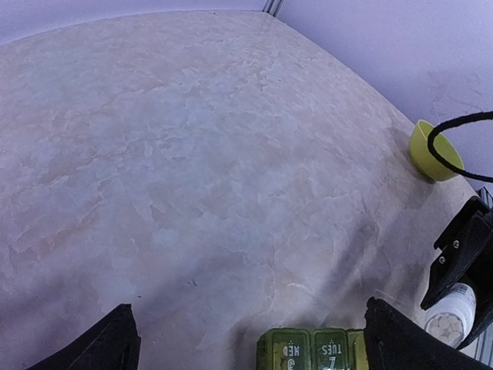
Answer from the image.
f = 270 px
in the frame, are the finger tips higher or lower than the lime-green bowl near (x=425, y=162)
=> In the frame, the finger tips appear lower than the lime-green bowl near (x=425, y=162).
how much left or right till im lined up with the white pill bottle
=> It comes to 0.106m right.
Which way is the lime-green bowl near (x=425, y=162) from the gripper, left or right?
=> I'd say right.
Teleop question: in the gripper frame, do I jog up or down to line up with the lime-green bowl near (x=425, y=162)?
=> Shift down.
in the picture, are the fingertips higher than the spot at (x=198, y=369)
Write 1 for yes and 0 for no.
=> 1.
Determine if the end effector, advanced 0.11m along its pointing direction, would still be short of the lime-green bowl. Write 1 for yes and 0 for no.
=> 1
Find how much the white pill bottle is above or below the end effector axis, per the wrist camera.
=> You need 0.024m down.
